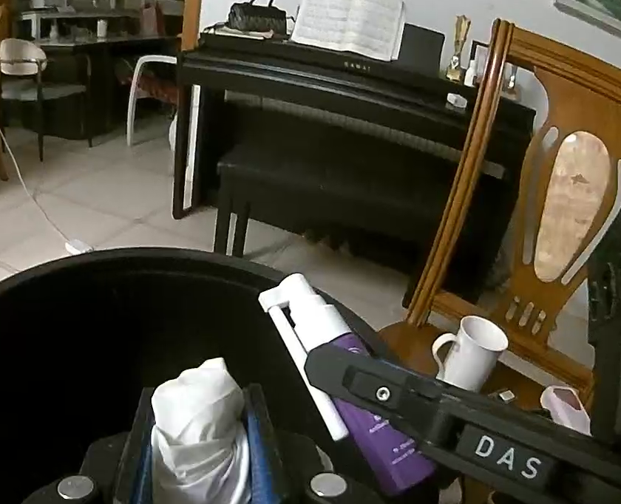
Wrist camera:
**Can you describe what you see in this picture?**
A gripper holds a bunched-up white item over a large black round container, with a spray bottle, a mug on a wooden chair and a piano with sheet music beyond.

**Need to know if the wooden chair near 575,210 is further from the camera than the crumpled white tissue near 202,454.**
yes

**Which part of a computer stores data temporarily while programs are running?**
RAM

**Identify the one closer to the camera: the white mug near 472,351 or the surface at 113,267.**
surface at 113,267

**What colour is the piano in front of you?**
Black

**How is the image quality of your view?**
The room is lit well enough to make things out, but the picture is a little soft and grainy.

